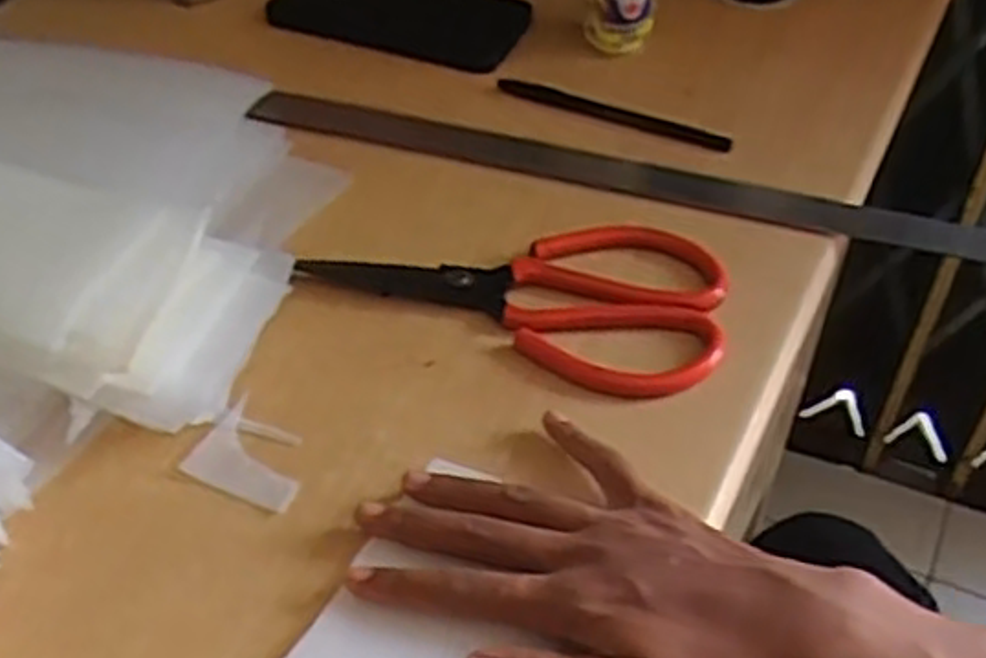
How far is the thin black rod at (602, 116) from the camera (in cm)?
65.0
